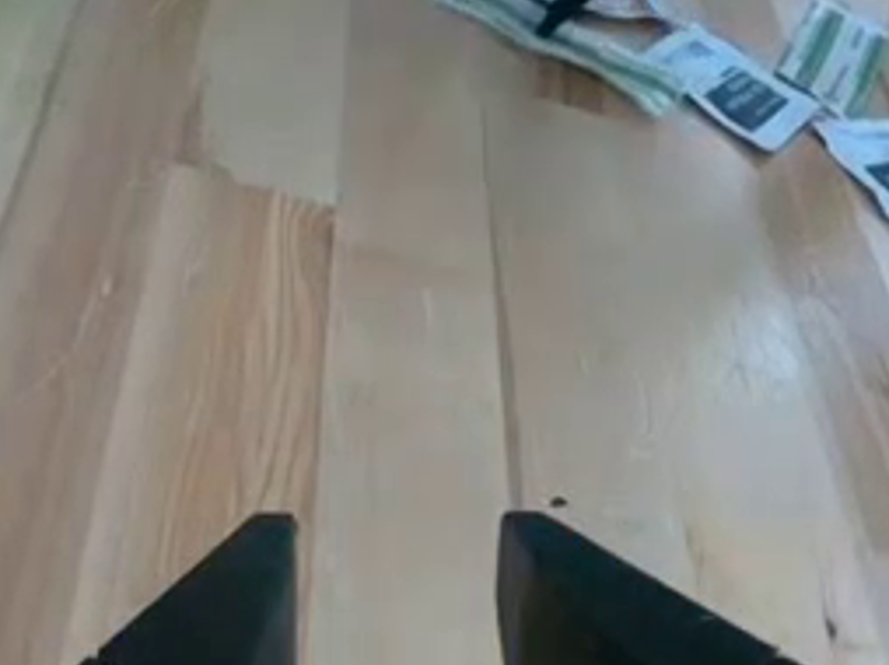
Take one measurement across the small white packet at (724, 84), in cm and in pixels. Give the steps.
Physical size ≈ 5.9 cm
Opposite edges: (659, 42), (797, 131)
Size in the image = √((797 − 659)² + (131 − 42)²) = 164 px
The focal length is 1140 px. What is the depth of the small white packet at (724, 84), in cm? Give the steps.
Depth = focal length × physical size ÷ size in the image = 1140 × 5.9 ÷ 164 = 41.0 cm
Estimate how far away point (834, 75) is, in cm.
43.5
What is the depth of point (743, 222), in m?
0.35
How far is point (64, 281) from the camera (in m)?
0.26
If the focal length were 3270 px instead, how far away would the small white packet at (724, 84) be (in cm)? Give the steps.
Depth = focal length × physical size ÷ size in the image = 3270 × 5.9 ÷ 164 = 117.6 cm
